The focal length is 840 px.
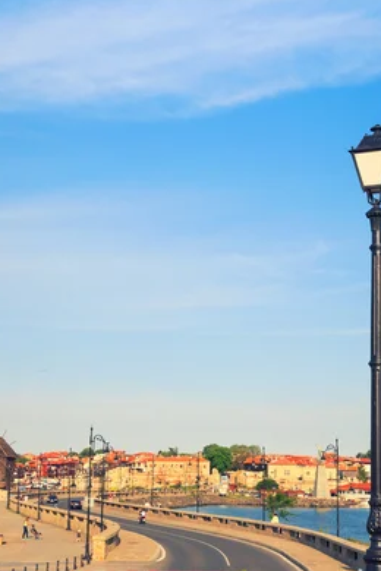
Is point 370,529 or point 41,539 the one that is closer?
point 370,529

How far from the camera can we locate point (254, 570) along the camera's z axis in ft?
118

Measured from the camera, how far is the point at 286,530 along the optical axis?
53075 millimetres

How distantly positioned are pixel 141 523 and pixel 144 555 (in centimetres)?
2978

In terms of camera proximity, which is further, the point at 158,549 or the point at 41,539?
the point at 41,539

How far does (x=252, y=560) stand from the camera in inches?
1612

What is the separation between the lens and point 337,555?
38921mm

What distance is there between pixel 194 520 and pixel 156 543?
80.4ft

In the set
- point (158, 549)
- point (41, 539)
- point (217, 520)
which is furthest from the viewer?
point (217, 520)

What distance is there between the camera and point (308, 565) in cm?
3641

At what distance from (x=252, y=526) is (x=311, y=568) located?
25.7 metres

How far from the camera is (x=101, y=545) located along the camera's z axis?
1597 inches

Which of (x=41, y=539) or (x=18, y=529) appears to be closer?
(x=41, y=539)

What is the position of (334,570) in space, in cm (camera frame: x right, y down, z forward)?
(607, 1199, 3451)

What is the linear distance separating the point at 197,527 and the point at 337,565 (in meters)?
32.4

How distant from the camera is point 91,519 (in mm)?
67407

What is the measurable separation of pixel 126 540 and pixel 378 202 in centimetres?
4387

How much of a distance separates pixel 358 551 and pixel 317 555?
7.94m

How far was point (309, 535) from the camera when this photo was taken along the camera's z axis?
47350mm

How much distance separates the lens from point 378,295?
10.1 metres

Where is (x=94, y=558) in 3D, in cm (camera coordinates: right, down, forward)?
(-469, 1335, 4033)

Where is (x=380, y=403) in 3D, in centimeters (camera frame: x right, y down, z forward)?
(221, 137, 964)

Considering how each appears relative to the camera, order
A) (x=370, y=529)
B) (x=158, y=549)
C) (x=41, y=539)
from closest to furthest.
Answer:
(x=370, y=529) → (x=158, y=549) → (x=41, y=539)
